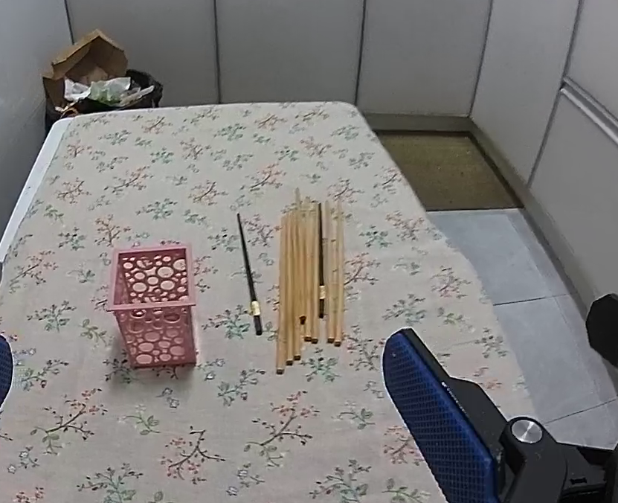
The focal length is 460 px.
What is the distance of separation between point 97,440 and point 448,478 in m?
0.38

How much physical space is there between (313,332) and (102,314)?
0.23 metres

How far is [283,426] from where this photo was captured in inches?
16.14

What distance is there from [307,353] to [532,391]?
23.39 inches

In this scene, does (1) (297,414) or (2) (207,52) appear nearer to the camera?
(1) (297,414)

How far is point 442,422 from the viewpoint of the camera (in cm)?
9.3

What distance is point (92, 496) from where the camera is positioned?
32.5 cm

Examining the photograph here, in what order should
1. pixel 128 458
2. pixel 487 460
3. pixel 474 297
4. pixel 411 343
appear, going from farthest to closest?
pixel 474 297
pixel 128 458
pixel 411 343
pixel 487 460

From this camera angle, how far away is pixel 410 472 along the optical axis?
0.38 m

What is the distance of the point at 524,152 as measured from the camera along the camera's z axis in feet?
3.72

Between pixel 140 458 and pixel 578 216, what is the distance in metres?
1.00

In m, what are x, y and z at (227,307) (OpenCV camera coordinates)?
(-0.089, 0.063, 0.506)

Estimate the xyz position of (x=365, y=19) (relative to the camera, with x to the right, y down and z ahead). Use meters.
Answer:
(0.181, -0.618, 1.135)

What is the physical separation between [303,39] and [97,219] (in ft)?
2.72

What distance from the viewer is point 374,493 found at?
1.208ft

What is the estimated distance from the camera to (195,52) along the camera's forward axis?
3.678 feet

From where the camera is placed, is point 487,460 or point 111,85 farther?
point 111,85

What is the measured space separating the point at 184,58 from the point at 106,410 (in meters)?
1.01

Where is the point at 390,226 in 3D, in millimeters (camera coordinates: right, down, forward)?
(115, -33, 631)

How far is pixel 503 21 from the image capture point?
1.11 meters

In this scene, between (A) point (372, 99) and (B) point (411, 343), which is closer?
(B) point (411, 343)

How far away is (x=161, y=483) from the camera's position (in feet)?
1.15

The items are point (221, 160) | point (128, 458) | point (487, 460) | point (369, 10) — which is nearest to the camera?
point (487, 460)
